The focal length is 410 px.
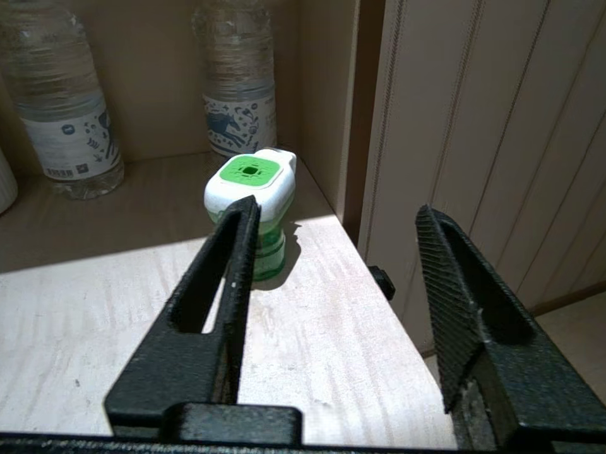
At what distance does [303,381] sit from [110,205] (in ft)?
0.83

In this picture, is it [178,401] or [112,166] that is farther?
[112,166]

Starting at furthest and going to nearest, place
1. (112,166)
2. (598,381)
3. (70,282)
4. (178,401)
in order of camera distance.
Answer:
(598,381) > (112,166) > (70,282) > (178,401)

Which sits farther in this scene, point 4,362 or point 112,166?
point 112,166

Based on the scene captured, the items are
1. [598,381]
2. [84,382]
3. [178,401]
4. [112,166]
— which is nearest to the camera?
[178,401]

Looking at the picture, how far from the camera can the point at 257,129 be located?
1.248ft

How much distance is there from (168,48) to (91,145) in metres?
0.11

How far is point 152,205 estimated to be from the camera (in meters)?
0.37

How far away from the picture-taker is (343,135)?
30.8 cm

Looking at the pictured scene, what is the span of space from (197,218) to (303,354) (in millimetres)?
172

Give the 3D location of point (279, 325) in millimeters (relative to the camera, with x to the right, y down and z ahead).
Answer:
(-15, 61, 249)

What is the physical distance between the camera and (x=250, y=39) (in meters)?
0.33

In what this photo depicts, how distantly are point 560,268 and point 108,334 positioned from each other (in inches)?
45.82

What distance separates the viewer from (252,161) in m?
0.28

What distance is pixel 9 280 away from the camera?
286 millimetres

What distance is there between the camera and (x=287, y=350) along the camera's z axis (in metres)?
0.23

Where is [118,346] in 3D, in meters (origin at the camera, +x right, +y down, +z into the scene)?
(-0.108, 0.070, 0.237)

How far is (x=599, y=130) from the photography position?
0.77 m

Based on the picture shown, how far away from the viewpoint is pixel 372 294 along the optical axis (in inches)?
10.69

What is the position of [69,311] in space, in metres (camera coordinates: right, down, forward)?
(-0.151, 0.055, 0.260)

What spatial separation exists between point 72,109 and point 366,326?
28.5cm

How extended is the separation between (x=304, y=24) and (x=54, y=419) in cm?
33.8
